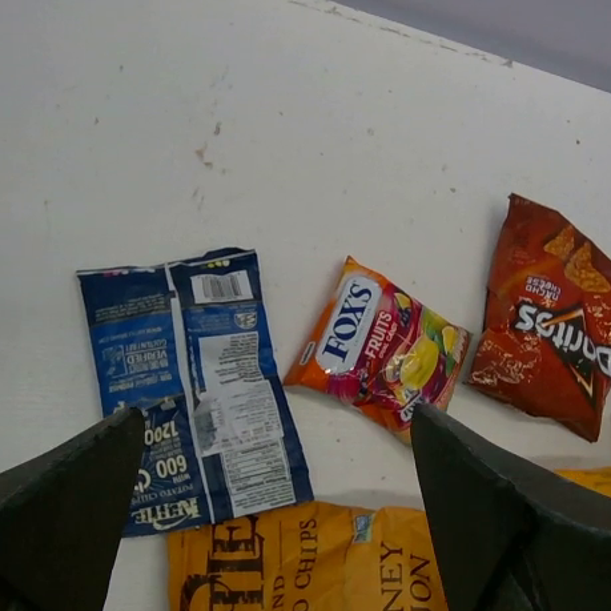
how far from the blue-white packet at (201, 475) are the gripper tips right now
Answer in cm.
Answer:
~27 centimeters
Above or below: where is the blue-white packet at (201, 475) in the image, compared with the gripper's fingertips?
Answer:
below
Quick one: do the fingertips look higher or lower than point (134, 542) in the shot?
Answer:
higher
